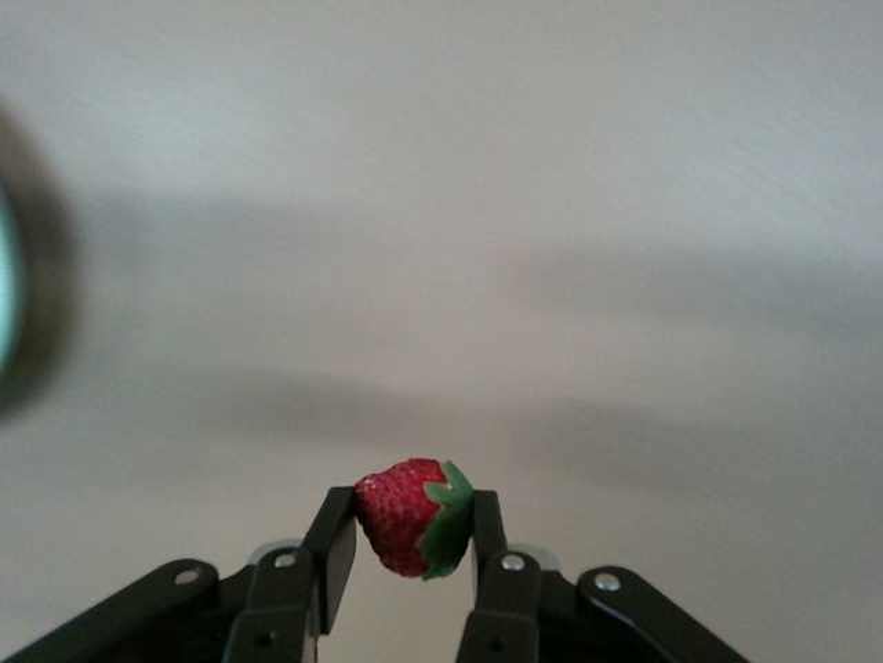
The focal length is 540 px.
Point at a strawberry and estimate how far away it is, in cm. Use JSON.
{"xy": [411, 515], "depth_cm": 14.1}
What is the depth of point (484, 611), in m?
0.10
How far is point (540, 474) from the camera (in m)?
0.26
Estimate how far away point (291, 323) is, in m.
0.25
